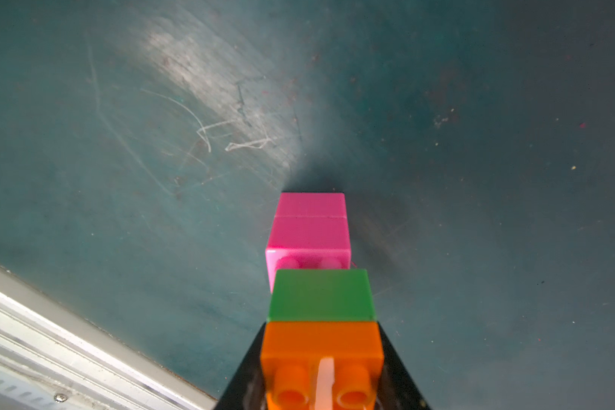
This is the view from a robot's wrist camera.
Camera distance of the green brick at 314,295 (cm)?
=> About 7.9 centimeters.
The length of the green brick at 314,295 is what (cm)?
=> About 3.1 centimeters.
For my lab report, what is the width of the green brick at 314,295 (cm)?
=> About 1.6 centimeters.
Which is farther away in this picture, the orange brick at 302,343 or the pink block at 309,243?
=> The pink block.
